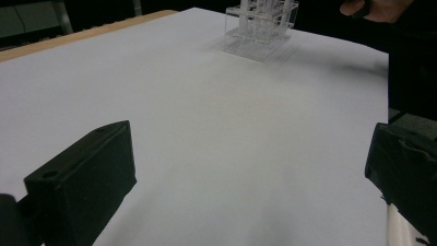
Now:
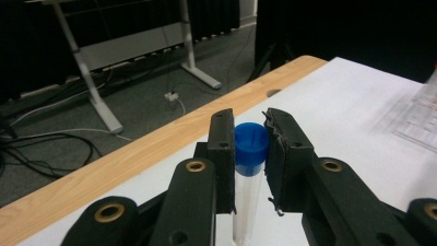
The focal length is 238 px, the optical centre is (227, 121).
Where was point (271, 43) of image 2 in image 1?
hidden
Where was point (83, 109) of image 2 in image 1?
out of view
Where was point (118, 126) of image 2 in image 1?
out of view
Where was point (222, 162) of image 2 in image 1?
on the gripper
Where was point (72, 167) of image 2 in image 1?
out of view
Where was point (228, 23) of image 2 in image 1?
[121, 11]
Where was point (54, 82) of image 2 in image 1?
out of view
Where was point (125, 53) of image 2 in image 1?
out of view
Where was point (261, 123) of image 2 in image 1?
[84, 50]
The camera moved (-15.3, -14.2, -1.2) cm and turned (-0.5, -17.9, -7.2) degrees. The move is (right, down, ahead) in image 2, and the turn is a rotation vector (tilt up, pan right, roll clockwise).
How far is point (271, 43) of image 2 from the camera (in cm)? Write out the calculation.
In image 1: hidden, so can't triangulate
Depth by eye ≈ 157.3 cm
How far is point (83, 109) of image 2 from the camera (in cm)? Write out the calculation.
In image 1: out of view, so can't triangulate
Depth by eye ≈ 158.1 cm
